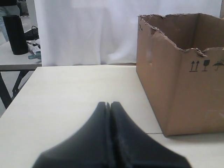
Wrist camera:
The wide box at (182, 87) vs the black cylinder at (15, 35): is the first one farther from the camera?
no
Guess how far point (100, 97) is from the lens. (Unit: inches) Use a full sentence.
Point (100, 97) appears at a camera distance of 20.6 inches.
Next, the distance between point (143, 56) and the wide box at (182, 87). (Unit: inches) Use a full sentence.
The 3D distance between point (143, 56) and the wide box at (182, 87) comes to 9.1 inches.
